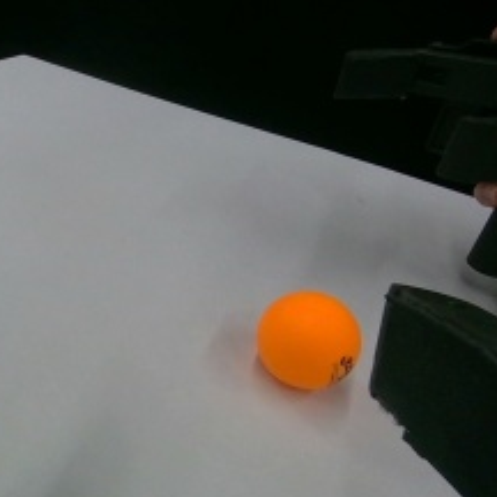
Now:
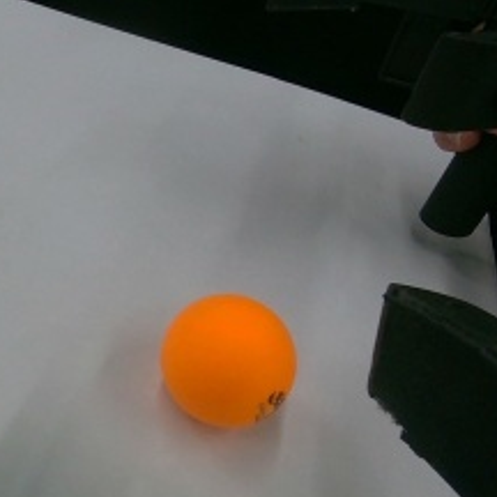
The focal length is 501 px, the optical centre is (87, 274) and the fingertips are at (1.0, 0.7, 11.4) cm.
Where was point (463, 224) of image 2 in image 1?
out of view
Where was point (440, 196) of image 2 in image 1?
[483, 243]
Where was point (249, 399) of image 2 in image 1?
[326, 360]
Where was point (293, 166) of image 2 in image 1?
[354, 220]
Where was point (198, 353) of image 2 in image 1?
[287, 327]
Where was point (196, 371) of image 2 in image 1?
[283, 344]
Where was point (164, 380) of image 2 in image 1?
[258, 354]
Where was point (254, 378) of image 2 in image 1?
[329, 347]
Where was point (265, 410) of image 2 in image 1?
[339, 370]
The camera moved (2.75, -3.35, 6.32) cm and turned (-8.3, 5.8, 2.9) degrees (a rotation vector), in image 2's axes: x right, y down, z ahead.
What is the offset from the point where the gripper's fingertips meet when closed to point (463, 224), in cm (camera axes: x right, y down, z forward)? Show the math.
Same point in image 1: out of view, so can't triangulate
Depth by eye: about 22.9 cm
Right of the camera: about 17.4 cm
Down from the camera: about -2.3 cm
From the fingertips = (right, down, depth) - fingertips = (17.4, -2.3, 22.9) - (1.0, 0.7, 11.4) = (16.4, -3.0, 11.5) cm
Would closing now pinch that exact spot? no
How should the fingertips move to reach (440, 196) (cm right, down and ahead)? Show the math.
Same point in image 1: (483, 243)
Lens distortion: small
With the camera's turn undone = (483, 243) rotated by (8.3, -5.8, -2.9) degrees = (410, 156)
Disparity in y = 156 - 196 = -40 px
Pixels from centre = 156 - 274 = -118 px
Depth = (focal length * move down - pixels from centre * move ahead) / disparity = (501 * (-3.35) - (-118) * 6.32) / (-40) = (-1678.35 - (-745.76)) / (-40) = -932.59 / (-40) = 23.3 cm
Right of the camera: about 16.6 cm
Down from the camera: about -3.7 cm
From the fingertips = (right, down, depth) - fingertips = (16.6, -3.7, 23.3) - (1.0, 0.7, 11.4) = (15.6, -4.4, 11.9) cm
Would closing now pinch that exact spot? no
